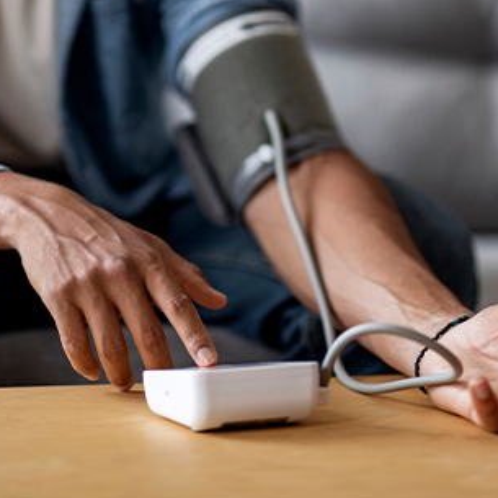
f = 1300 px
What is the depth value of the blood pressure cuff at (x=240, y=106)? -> It's about 91.7 cm away.
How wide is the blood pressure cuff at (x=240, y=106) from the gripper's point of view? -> roughly 15.5 cm
